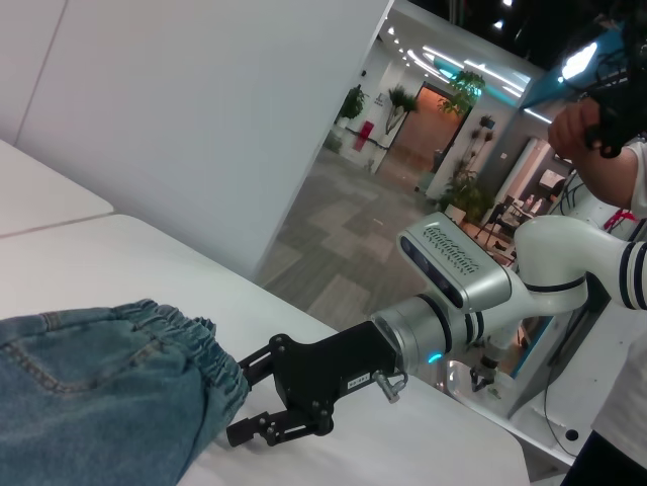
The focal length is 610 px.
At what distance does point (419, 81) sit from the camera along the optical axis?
5.103 m

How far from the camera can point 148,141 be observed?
33.05 inches

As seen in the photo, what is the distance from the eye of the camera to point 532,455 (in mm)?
2044

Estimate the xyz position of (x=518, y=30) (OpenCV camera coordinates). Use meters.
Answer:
(1.582, -1.692, 4.891)

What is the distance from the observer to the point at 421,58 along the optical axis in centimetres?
506.2

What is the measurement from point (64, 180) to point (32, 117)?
111mm

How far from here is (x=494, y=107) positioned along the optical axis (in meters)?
5.017

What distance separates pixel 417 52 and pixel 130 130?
15.030ft

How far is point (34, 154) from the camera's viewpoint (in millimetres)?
875

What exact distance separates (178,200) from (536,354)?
163.3cm

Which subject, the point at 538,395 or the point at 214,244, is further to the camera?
the point at 538,395

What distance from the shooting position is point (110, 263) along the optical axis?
0.670 m

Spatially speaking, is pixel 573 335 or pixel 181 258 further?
pixel 573 335

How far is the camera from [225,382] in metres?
0.461

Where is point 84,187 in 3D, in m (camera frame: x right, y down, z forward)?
(-0.326, -0.082, 0.871)

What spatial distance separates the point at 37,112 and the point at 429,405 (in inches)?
25.62

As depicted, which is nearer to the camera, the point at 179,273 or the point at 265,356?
the point at 265,356
